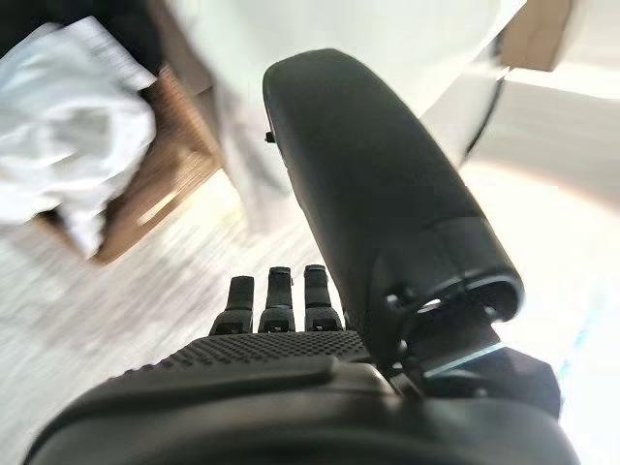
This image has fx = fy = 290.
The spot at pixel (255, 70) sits seventeen inches from the camera.
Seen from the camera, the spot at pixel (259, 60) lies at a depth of sixteen inches.
